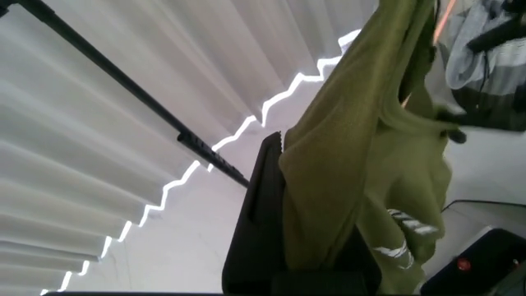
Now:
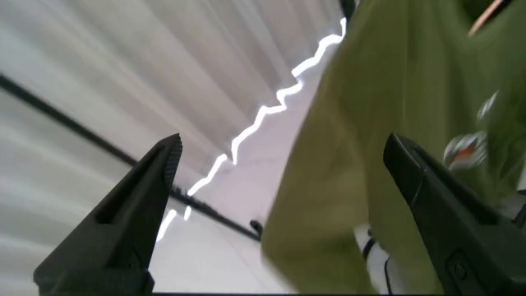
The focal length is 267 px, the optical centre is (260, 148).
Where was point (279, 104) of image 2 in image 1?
[318, 73]
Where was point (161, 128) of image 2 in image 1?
[198, 81]
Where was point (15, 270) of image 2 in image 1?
[60, 188]
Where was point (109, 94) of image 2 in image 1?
[154, 41]
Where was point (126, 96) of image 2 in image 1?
[170, 45]
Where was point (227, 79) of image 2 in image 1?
[270, 40]
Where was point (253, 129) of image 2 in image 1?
[286, 94]
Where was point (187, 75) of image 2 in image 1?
[231, 31]
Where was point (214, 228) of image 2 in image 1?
[233, 184]
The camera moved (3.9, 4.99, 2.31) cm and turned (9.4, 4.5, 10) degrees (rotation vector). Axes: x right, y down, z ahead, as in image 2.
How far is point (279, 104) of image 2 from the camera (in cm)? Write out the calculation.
Same point in image 1: (318, 73)
Lens distortion: small
Without the rotation = (318, 73) rotated by (-9.4, -4.5, -10) degrees = (285, 112)
Shift in y = 112 - 104 = 8 px, too small to triangulate
Depth ~ 158.5 cm
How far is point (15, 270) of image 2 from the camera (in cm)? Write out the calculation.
Same point in image 1: (60, 188)
Lens distortion: small
Without the rotation = (60, 188) rotated by (-9.4, -4.5, -10) degrees = (29, 280)
Shift in x = 29 - 15 = 14 px
Pixels from centre = 29 - 260 = -231 px
Depth = (focal length * move right - pixels from centre * move ahead) / shift = (267 * 3.9 - (-231) * 2.31) / 14 = (1041.3 - (-533.61)) / 14 = 1574.91 / 14 = 112.5 cm
